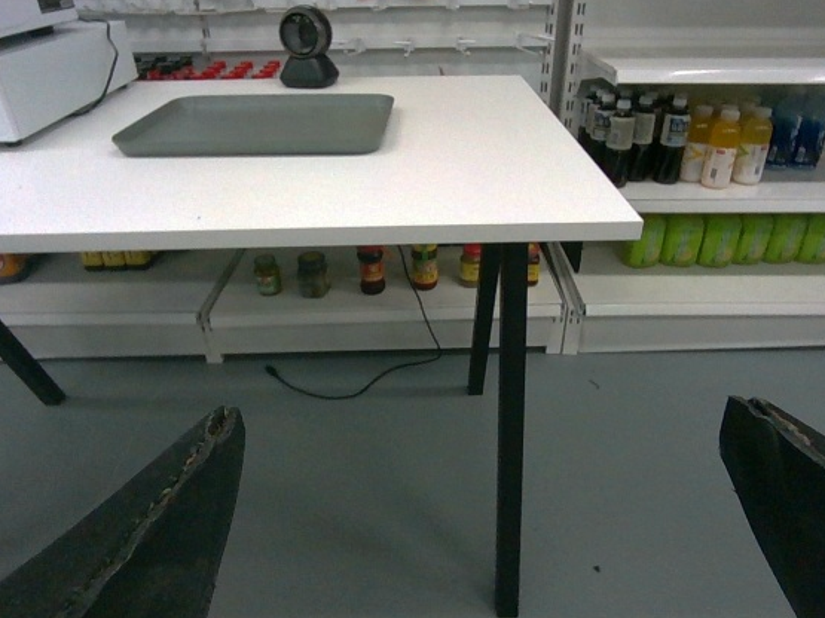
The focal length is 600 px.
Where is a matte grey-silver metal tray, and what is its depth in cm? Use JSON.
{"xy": [345, 135], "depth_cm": 81.6}
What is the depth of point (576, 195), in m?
0.637
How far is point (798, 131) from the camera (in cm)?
158.1
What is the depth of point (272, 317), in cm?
151.4
